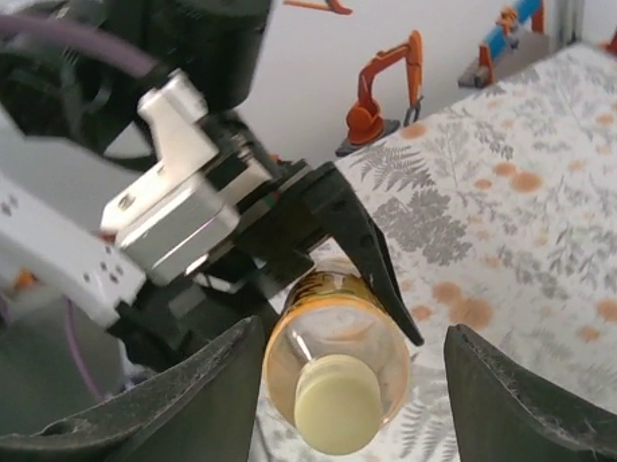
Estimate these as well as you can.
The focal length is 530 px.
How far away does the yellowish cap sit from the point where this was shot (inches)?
6.7
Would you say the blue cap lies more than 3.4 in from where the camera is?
Not in view.
